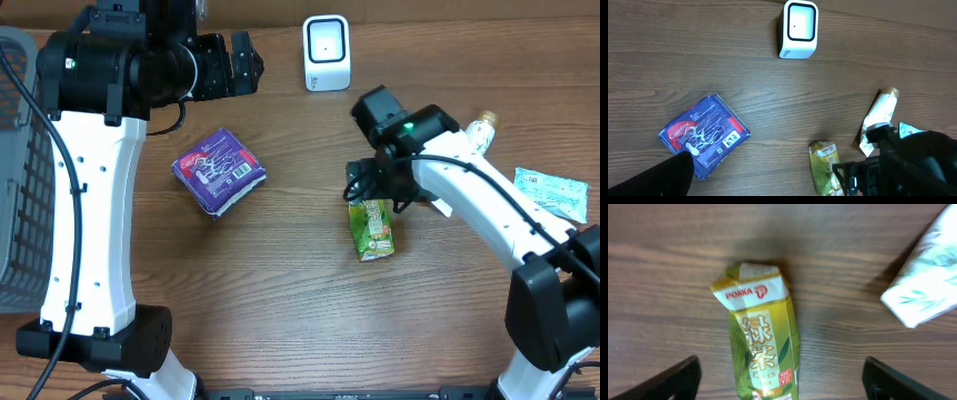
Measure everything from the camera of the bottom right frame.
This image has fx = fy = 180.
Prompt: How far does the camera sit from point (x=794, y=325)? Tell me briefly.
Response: The camera sees point (x=794, y=325) at a depth of 14.6 cm.

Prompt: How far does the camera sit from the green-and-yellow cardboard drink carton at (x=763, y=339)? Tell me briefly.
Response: The camera sees the green-and-yellow cardboard drink carton at (x=763, y=339) at a depth of 13.0 cm.

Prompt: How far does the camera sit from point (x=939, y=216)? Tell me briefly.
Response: The camera sees point (x=939, y=216) at a depth of 14.1 cm.

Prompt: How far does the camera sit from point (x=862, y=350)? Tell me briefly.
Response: The camera sees point (x=862, y=350) at a depth of 18.9 cm.

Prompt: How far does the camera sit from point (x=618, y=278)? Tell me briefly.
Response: The camera sees point (x=618, y=278) at a depth of 17.7 cm.

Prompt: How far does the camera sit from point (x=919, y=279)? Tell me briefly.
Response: The camera sees point (x=919, y=279) at a depth of 12.9 cm.

